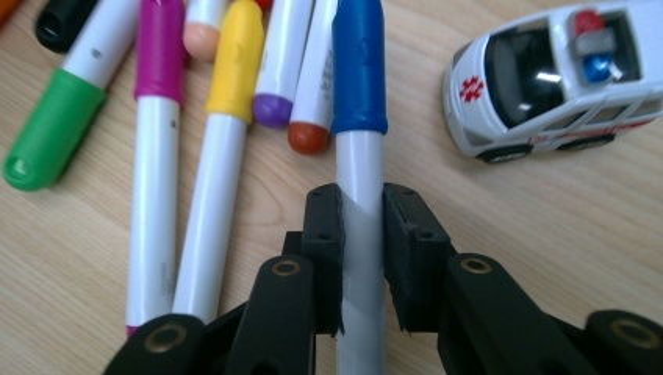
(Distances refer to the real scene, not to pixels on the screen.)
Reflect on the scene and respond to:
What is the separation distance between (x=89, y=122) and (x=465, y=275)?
148 millimetres

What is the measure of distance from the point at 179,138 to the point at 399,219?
0.09 meters

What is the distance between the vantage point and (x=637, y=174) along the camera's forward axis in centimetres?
12.6

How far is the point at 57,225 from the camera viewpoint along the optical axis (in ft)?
0.44

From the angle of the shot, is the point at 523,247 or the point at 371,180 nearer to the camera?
the point at 371,180

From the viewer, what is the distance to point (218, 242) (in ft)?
0.39

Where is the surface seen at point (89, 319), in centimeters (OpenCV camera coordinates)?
(-9.2, 5.0, 12.8)

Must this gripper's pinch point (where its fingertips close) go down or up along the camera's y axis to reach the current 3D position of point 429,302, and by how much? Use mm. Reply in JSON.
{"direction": "down", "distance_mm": 18}

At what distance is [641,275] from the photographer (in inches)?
4.80

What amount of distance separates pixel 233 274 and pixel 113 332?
1.98 inches

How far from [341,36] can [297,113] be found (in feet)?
0.11

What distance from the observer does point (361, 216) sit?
0.297ft

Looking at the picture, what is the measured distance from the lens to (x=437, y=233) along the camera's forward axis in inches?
2.84

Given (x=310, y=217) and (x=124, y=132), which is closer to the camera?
(x=310, y=217)

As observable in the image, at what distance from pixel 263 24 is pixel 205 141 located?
52 mm

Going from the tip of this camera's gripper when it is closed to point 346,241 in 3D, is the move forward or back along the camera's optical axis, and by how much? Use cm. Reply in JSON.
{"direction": "back", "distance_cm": 2.1}

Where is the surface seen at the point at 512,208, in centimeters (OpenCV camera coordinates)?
(6.8, 0.8, 12.7)

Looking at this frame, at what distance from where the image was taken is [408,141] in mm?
130

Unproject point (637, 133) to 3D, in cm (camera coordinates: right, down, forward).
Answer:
(11.5, -2.0, 12.7)

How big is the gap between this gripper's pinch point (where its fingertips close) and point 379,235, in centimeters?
2.2

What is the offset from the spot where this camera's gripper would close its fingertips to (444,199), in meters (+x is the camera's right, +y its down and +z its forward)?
(0.034, -0.002, 0.016)

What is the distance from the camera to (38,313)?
12.9 centimetres

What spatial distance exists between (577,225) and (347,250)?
0.307ft

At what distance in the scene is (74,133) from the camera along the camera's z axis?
128 mm
